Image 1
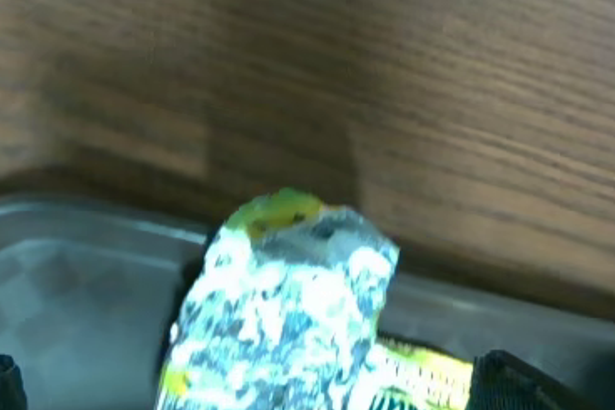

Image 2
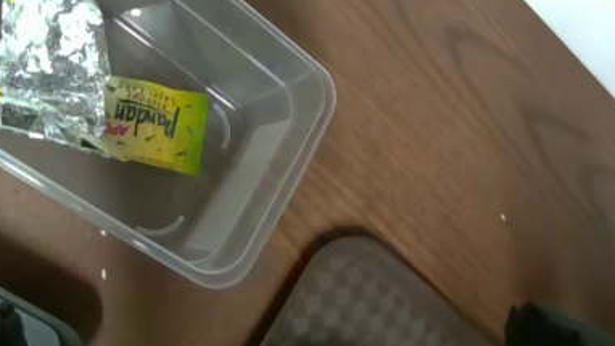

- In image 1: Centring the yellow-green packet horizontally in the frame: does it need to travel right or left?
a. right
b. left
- b. left
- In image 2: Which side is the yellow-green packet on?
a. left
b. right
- a. left
